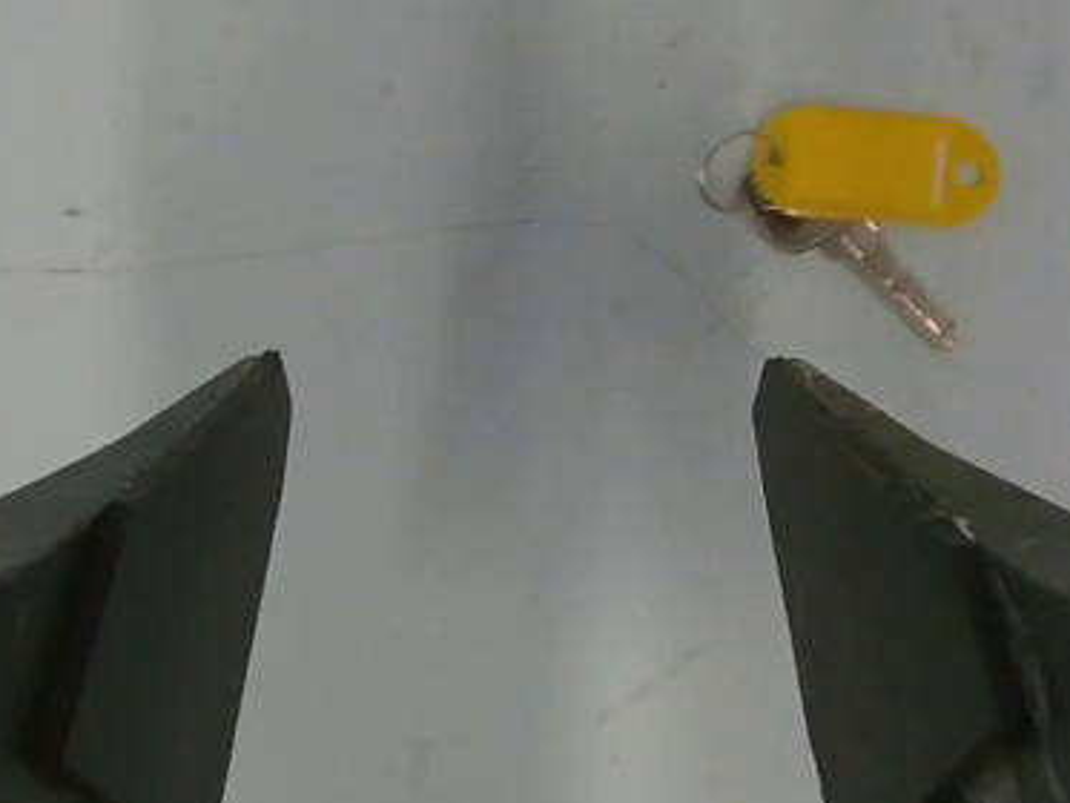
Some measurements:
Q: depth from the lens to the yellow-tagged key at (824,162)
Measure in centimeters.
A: That's 22.6 centimeters.
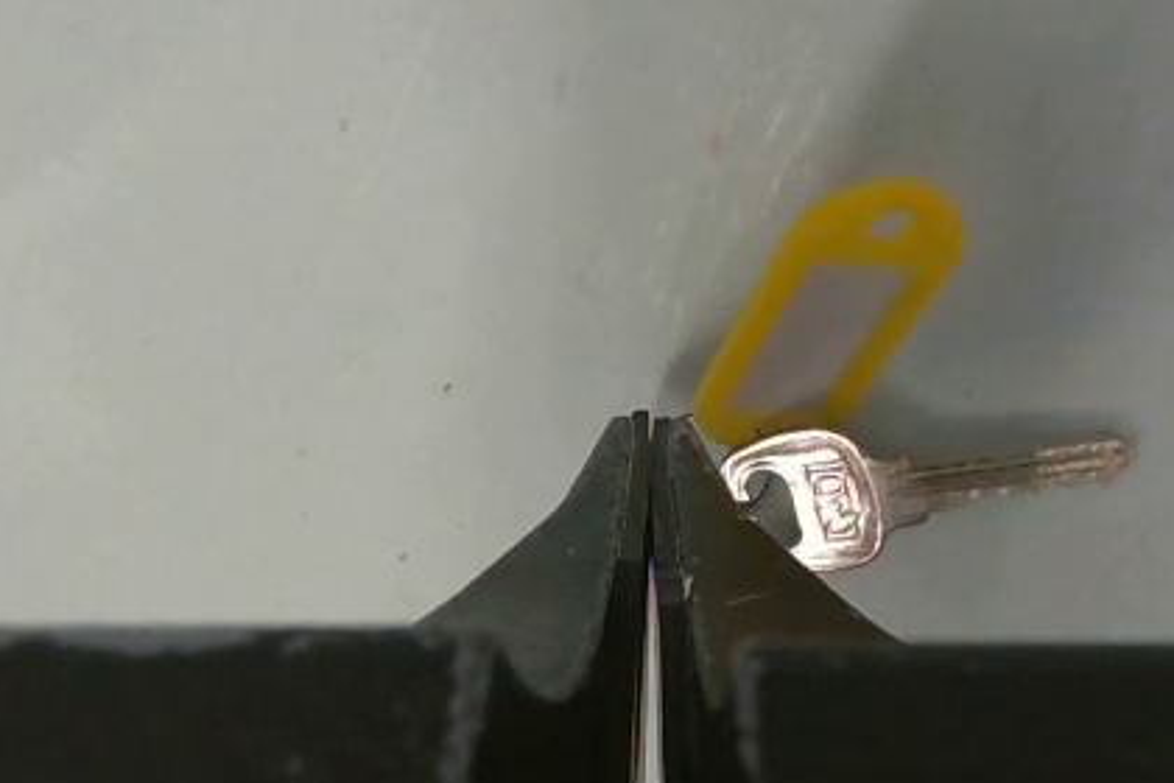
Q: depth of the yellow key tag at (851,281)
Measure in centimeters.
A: That's 13.9 centimeters.
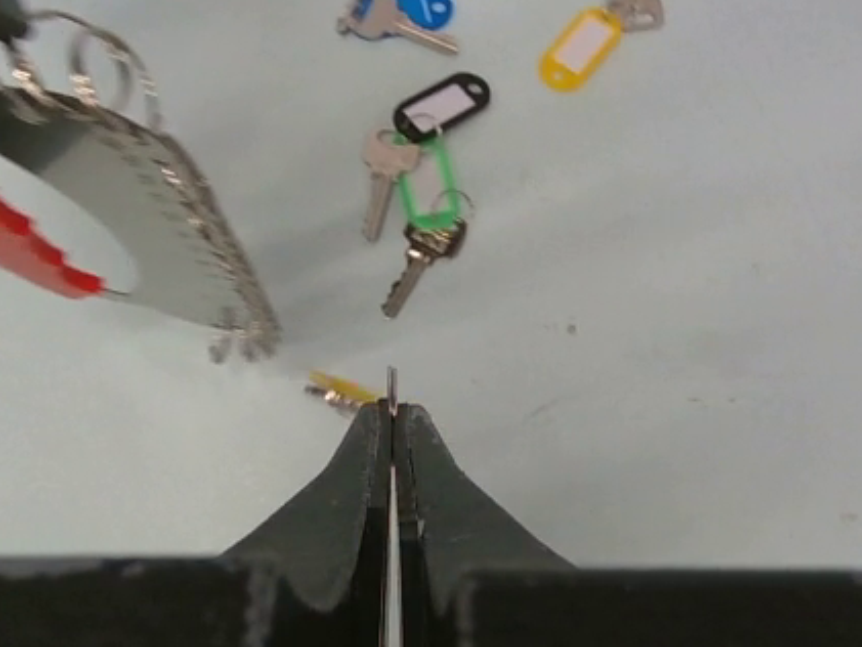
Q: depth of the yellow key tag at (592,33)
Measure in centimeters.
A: That's 35.9 centimeters.
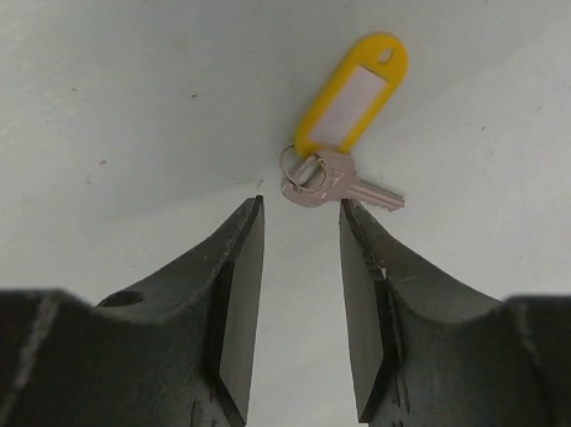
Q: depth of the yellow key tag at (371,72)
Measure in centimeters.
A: That's 14.8 centimeters.
